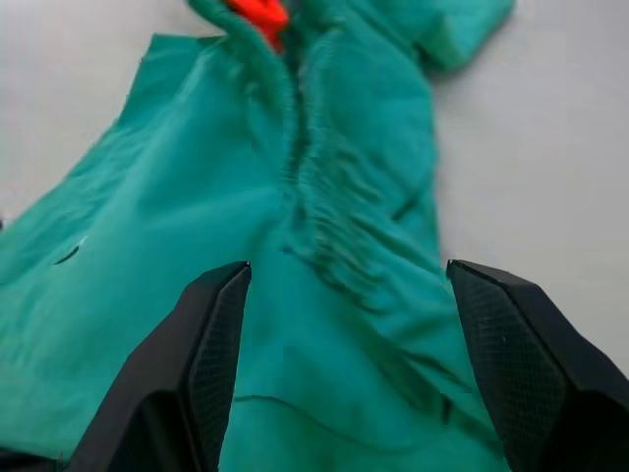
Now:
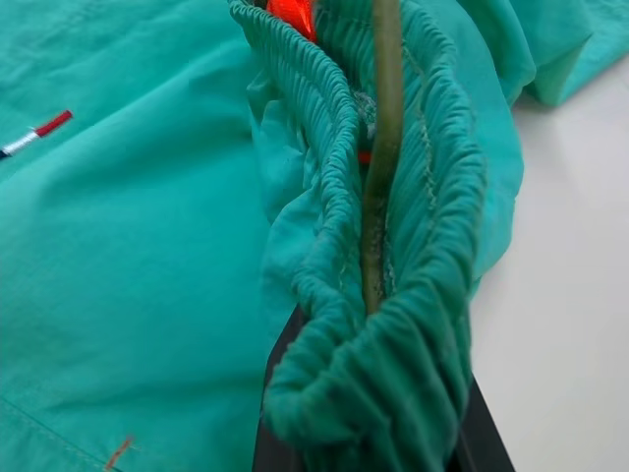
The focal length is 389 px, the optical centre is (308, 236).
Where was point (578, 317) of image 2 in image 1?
[536, 222]
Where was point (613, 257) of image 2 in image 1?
[547, 170]
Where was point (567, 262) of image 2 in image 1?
[512, 185]
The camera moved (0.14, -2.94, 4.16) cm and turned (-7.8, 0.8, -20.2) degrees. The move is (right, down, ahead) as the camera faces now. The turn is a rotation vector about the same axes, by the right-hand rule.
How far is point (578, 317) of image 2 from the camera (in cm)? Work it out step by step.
Same point in image 1: (536, 222)
Lens distortion: small
Corrected for the turn = (536, 222) rotated by (7.8, -0.8, 20.2) degrees = (529, 249)
Parallax in y = 249 − 317 = -68 px
Pixels from centre = 249 − 236 = 13 px
Depth = (focal length × move down − pixels from centre × move ahead) / parallax = (389 × (-2.94) − 13 × 4.16) / (-68) = (-1143.66 − 54.08) / (-68) = -1197.74 / (-68) = 17.6 cm
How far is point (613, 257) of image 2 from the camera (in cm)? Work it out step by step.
Same point in image 1: (547, 170)
Lens distortion: small
Corrected for the turn = (547, 170) rotated by (7.8, -0.8, 20.2) degrees = (561, 204)
Parallax in y = 204 − 257 = -53 px
Pixels from centre = 204 − 236 = -32 px
Depth = (focal length × move down − pixels from centre × move ahead) / parallax = (389 × (-2.94) − (-32) × 4.16) / (-53) = (-1143.66 − (-133.12)) / (-53) = -1010.54 / (-53) = 19.1 cm
